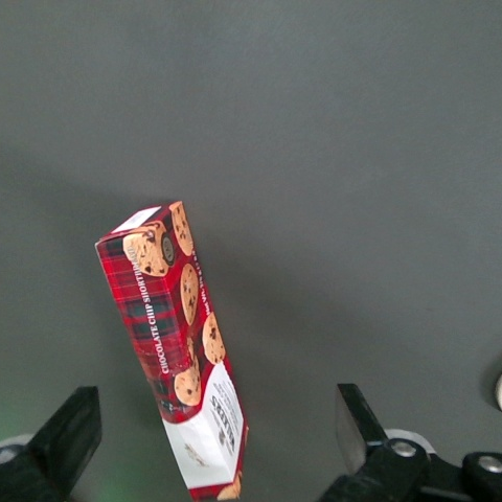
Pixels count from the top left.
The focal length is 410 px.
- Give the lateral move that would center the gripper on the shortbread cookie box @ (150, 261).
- 48 mm left
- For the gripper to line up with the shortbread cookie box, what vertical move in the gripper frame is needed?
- 32 mm up
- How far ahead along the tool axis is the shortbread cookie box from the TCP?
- about 105 mm
